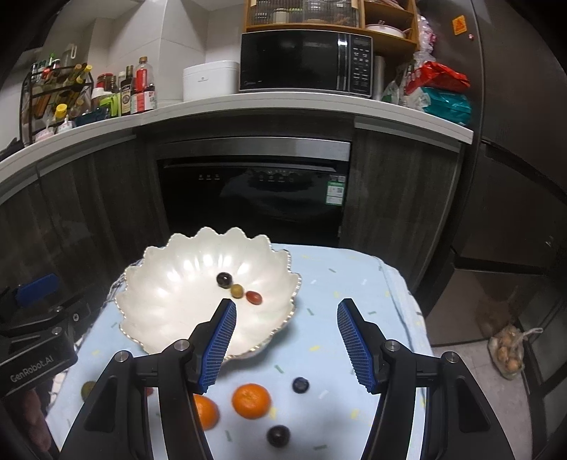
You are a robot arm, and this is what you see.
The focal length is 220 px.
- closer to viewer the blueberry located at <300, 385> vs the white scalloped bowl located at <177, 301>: blueberry
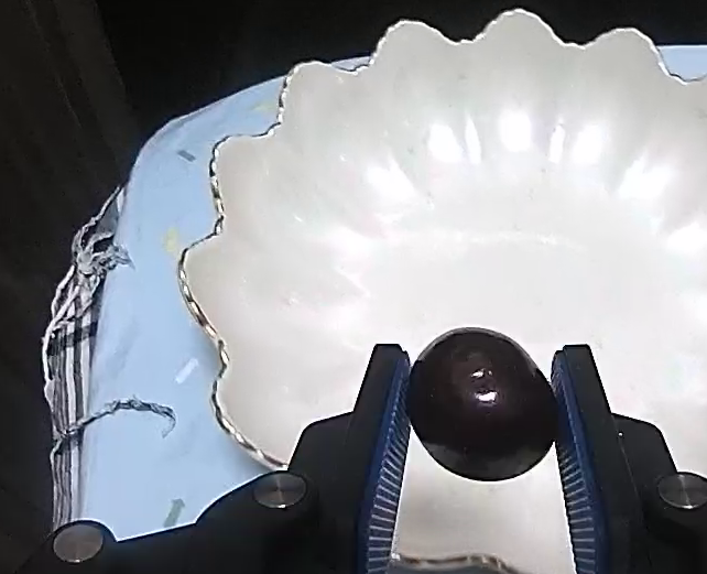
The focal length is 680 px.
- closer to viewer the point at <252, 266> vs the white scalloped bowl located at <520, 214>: point at <252, 266>
